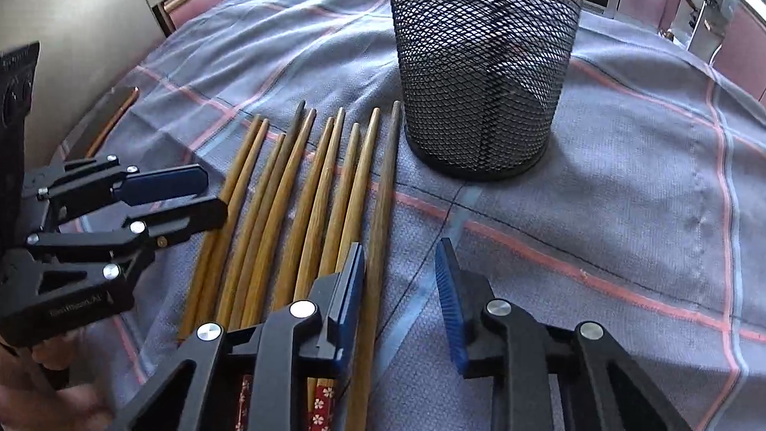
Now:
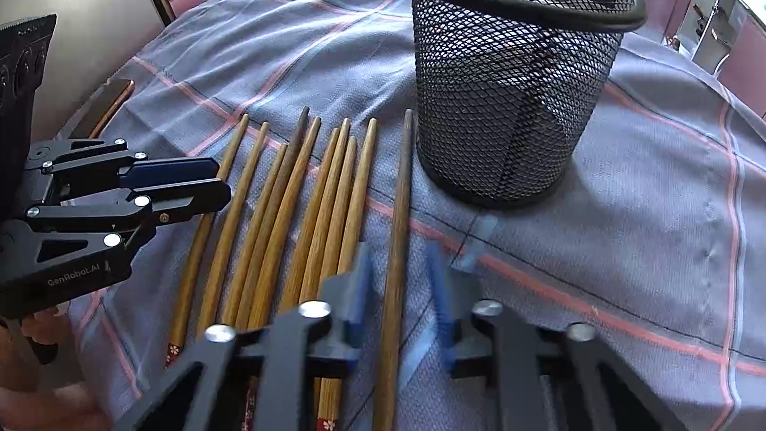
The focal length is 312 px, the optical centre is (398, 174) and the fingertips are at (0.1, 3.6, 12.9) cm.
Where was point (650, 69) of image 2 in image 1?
[631, 52]
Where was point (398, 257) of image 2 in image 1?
[383, 228]
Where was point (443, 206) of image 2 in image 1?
[430, 180]
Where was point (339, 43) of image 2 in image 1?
[332, 43]
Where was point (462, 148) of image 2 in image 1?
[445, 126]
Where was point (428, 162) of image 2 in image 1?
[414, 141]
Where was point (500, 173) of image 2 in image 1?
[482, 146]
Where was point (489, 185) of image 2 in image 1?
[471, 158]
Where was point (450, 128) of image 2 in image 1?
[433, 107]
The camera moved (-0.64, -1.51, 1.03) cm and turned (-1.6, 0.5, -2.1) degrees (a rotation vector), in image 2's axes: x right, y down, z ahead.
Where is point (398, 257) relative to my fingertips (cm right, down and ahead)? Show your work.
Same point in image 1: (383, 228)
Lens distortion: small
Without the rotation = (383, 228) rotated by (1.6, -0.5, 2.1) degrees = (379, 218)
Parallax in y = 218 - 257 = -39 px
Pixels from centre = 218 - 174 = 44 px
Depth = (focal length * move down - pixels from centre * move ahead) / parallax = (312 * (-1.51) - 44 * 1.03) / (-39) = (-471.12 - 45.32) / (-39) = -516.44 / (-39) = 13.2 cm
Right of the camera = (x - centre x) * depth / focal length = (398 - 398) * 13.2 / 312 = 0.0 cm
Down from the camera = (y - centre y) * depth / focal length = (257 - 174) * 13.2 / 312 = 3.5 cm
Offset = (right, down, depth) - fingertips = (0.0, 3.5, 13.2) - (0.1, 3.6, 12.9) = (-0.1, -0.1, 0.3) cm
Would the fingertips close on that exact spot? yes
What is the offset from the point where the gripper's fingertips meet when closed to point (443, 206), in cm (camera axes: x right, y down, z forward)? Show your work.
Same point in image 1: (430, 180)
Lens distortion: small
Without the rotation = (430, 180) rotated by (1.6, -0.5, 2.1) degrees = (427, 172)
Parallax in y = 172 - 206 = -34 px
Pixels from centre = 172 - 174 = -2 px
Depth = (focal length * move down - pixels from centre * move ahead) / parallax = (312 * (-1.51) - (-2) * 1.03) / (-34) = (-471.12 - (-2.06)) / (-34) = -469.06 / (-34) = 13.8 cm
Right of the camera = (x - centre x) * depth / focal length = (443 - 398) * 13.8 / 312 = 2.0 cm
Down from the camera = (y - centre y) * depth / focal length = (206 - 174) * 13.8 / 312 = 1.4 cm
Offset = (right, down, depth) - fingertips = (2.0, 1.4, 13.8) - (0.1, 3.6, 12.9) = (1.9, -2.2, 0.9) cm
Would the fingertips close on that exact spot? no
